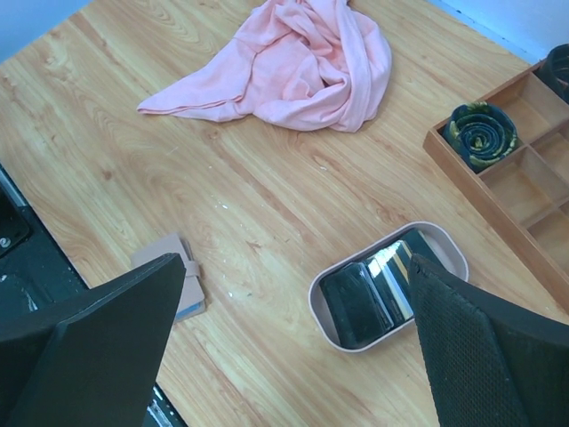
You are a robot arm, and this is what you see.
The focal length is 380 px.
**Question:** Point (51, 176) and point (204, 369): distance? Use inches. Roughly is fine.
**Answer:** approximately 15 in

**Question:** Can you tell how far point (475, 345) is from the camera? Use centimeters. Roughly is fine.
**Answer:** approximately 9 cm

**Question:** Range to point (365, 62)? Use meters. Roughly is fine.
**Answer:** approximately 0.54 m

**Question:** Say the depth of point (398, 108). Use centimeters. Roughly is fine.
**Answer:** approximately 57 cm

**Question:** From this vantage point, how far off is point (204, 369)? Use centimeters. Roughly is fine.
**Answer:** approximately 48 cm

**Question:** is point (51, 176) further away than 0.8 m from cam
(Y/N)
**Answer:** N

